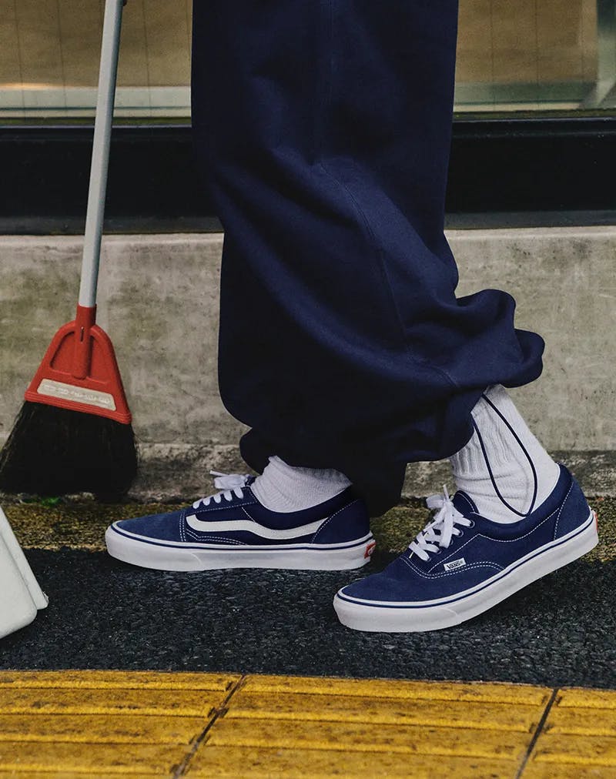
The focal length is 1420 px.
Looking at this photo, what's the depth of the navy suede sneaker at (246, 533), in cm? 155.7 cm
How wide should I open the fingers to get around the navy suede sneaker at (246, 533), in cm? 9.7 cm
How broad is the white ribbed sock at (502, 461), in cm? 9.6 cm
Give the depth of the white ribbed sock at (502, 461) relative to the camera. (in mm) 1433 mm
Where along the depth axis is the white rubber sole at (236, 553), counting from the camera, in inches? 61.5 in
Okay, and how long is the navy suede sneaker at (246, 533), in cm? 28.9 cm
